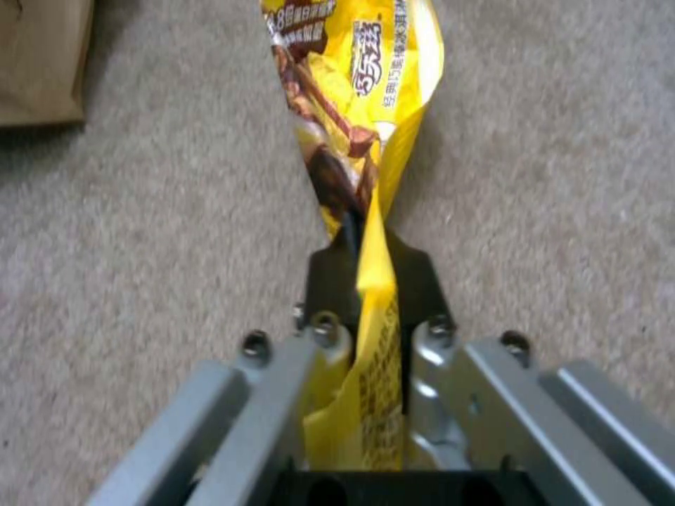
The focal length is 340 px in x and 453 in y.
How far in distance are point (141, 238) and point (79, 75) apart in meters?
0.080

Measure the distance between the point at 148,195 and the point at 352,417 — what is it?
0.397ft

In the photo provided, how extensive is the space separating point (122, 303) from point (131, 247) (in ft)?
0.063

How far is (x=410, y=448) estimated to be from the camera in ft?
0.328

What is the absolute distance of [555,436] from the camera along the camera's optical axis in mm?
60

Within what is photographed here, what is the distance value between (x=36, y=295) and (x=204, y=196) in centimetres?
7.0

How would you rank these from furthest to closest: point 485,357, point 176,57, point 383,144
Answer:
point 176,57, point 383,144, point 485,357

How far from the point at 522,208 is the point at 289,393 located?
0.429 feet

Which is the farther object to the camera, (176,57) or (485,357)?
(176,57)

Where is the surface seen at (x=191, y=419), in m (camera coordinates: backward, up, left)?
(-0.066, -0.024, 0.029)

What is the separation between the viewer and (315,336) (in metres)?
0.093

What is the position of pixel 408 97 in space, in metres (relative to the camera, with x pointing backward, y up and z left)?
(-0.133, 0.045, -0.027)

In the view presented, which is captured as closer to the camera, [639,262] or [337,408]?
[337,408]

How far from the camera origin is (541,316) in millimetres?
137

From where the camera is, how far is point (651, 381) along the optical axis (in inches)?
5.09

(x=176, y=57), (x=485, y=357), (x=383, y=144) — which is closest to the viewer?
(x=485, y=357)

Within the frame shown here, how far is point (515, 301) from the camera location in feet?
0.457

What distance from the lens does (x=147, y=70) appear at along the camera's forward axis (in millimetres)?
180

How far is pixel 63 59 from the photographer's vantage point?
0.521 ft

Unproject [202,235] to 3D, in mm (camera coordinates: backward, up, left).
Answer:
(-147, 5, 59)

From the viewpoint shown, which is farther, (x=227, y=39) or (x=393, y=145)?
(x=227, y=39)

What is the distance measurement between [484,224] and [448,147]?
0.113ft

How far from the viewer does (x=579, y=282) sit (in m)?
0.143
